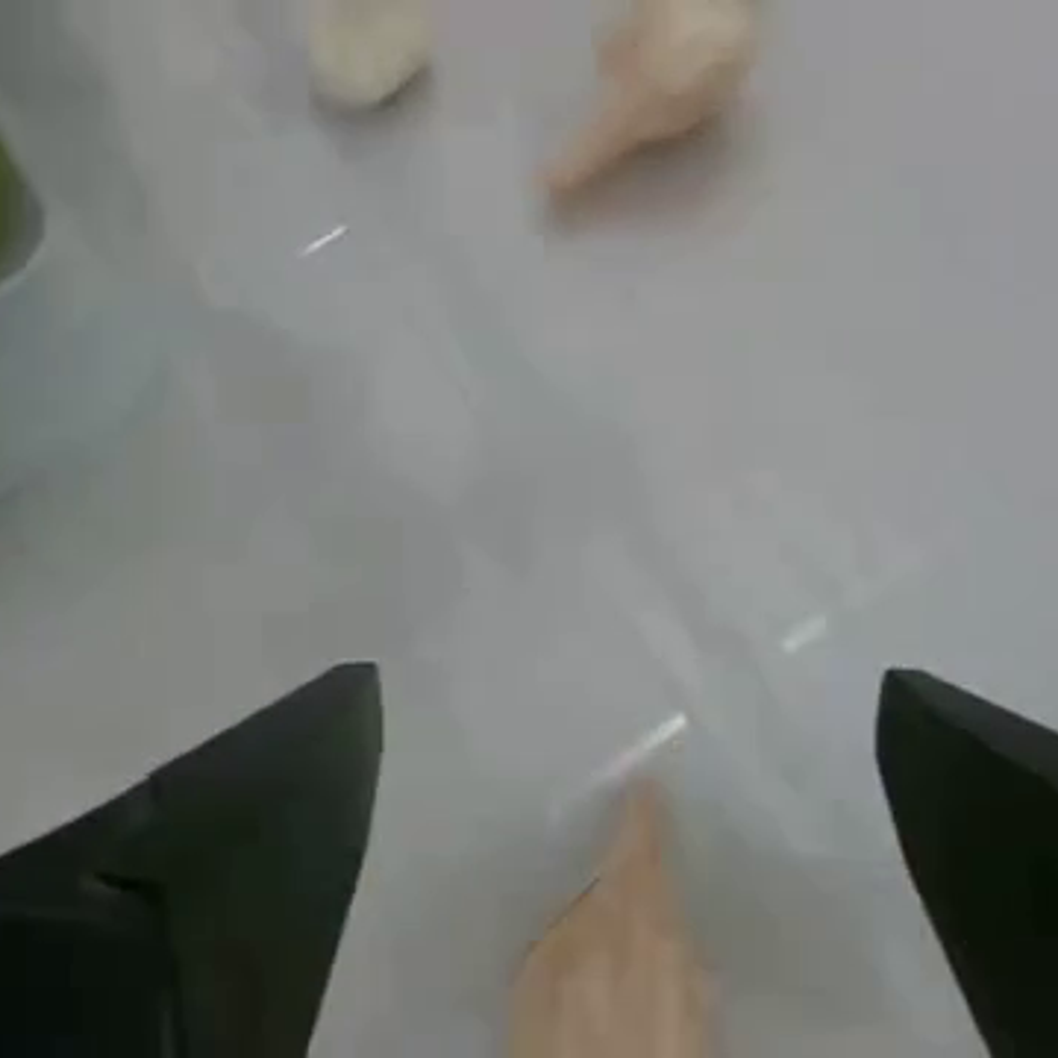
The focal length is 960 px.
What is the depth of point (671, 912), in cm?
18.7
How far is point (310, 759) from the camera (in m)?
0.081
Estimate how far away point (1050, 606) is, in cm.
21.8
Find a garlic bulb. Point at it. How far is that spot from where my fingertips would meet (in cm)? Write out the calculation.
Where the fingertips would meet: pixel (643, 698), depth ~ 10.9 cm
Garlic bulb: pixel (357, 69), depth ~ 27.4 cm
Forward = object depth - fingertip depth = 27.4 - 10.9 = 16.5 cm
Right of the fingertips ~ -6.6 cm
Down from the fingertips ~ -15.3 cm
Straight-line distance = sqrt(forward**2 + right**2 + down**2) = sqrt(16.5**2 + (-6.6)**2 + (-15.3)**2) = 23.4 cm
